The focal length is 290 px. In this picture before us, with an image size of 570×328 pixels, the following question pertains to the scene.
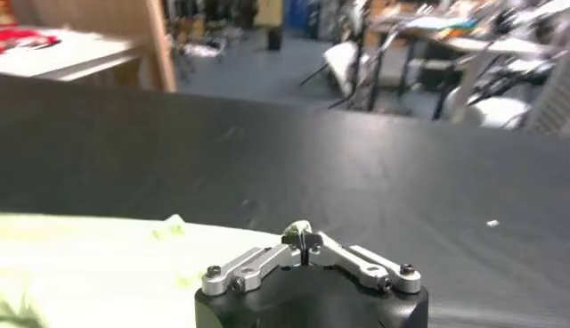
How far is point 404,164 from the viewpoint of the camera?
1.220ft

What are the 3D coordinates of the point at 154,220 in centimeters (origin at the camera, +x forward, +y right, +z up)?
(27.1, -12.3, -4.8)

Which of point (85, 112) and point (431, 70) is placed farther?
point (431, 70)

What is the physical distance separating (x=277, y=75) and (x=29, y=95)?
3.260 metres

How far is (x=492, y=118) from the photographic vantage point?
7.355 ft

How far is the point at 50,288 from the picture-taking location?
0.204m

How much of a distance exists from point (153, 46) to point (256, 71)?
2.674 metres

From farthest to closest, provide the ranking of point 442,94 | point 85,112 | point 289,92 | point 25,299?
point 289,92, point 442,94, point 85,112, point 25,299

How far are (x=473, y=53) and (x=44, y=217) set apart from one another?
4.737 feet

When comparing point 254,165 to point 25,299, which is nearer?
point 25,299

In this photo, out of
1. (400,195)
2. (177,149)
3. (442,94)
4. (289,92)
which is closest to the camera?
(400,195)

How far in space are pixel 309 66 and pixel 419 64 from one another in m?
1.395

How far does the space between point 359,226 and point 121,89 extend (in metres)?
0.526

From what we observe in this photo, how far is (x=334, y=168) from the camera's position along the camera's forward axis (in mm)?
357

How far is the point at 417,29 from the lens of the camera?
1.582 m

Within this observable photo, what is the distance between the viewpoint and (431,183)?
34.0cm

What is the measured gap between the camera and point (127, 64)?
1.101 m

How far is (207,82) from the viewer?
3.237 meters

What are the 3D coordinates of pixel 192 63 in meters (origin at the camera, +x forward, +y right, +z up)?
(3.846, -1.240, 1.381)

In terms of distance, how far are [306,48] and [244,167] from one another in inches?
202.18

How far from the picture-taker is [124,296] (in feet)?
0.664

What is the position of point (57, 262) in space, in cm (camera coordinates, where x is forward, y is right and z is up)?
(22.4, -17.7, -7.2)

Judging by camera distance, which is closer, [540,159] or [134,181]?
[134,181]
